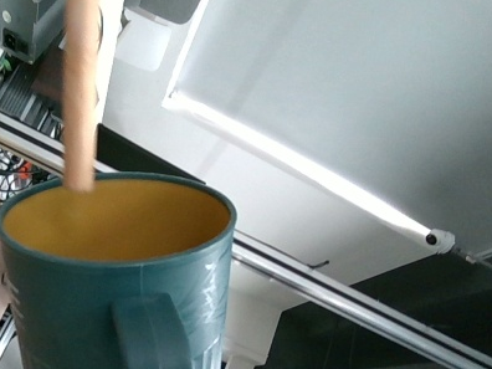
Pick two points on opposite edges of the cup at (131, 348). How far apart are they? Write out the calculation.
Real span ≈ 6.7 cm
Opposite edges: (19, 337), (220, 358)
Span in pixels = √((220 − 19)² + (358 − 337)²) = 202 px
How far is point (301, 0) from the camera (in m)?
2.46
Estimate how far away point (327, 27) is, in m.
2.55
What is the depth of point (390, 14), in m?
2.38
